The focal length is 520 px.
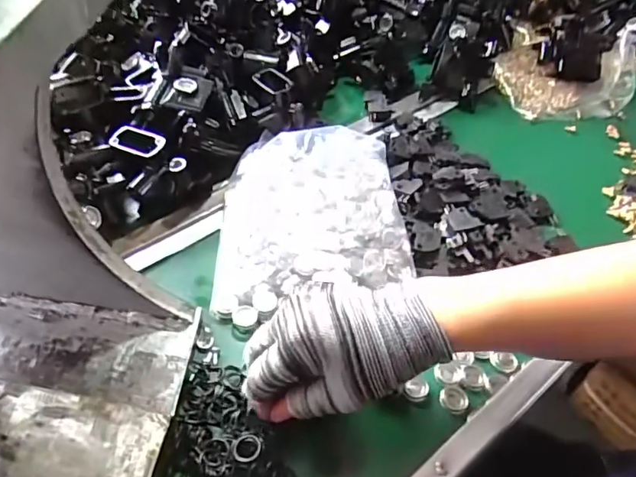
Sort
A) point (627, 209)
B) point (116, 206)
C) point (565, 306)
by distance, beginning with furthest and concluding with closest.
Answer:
point (627, 209), point (116, 206), point (565, 306)

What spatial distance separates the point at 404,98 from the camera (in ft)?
1.963

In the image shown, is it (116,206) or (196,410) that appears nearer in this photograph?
(196,410)

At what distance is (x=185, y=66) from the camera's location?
0.506 meters

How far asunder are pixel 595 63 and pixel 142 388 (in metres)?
0.626

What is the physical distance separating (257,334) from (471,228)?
0.223m

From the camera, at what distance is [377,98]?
58.3 centimetres

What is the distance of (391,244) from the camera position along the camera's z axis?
0.437 m

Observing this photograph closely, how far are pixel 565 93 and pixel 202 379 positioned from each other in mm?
542

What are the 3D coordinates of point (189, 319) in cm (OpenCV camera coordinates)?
(-9.4, 5.9, 37.2)

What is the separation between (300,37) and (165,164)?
26.1cm

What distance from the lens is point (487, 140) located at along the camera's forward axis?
0.604 metres

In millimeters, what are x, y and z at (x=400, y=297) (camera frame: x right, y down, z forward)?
(50, 36, 320)

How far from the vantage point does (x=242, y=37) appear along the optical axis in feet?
1.926

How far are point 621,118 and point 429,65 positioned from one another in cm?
22.6

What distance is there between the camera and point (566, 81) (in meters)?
0.657

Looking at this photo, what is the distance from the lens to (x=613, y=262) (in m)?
0.345

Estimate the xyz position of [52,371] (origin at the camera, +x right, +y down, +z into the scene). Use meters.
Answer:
(-0.178, 0.089, 0.334)

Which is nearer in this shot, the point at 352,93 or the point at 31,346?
the point at 31,346

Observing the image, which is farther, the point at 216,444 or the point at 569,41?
the point at 569,41

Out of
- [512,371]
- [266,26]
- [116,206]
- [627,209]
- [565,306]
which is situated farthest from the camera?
[266,26]

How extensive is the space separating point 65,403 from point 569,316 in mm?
309

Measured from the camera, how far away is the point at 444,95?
610 millimetres
